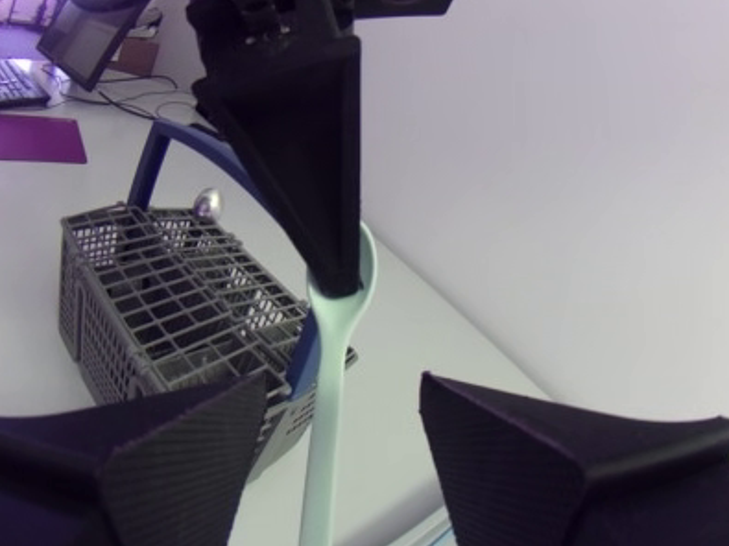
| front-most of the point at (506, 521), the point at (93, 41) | the point at (506, 521) |
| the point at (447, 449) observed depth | 10.1 cm |
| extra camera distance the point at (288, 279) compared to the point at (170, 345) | 35.4 cm |
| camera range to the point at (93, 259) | 25.5 cm |
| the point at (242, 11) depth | 9.9 cm |
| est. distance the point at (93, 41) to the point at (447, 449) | 110.2 cm |
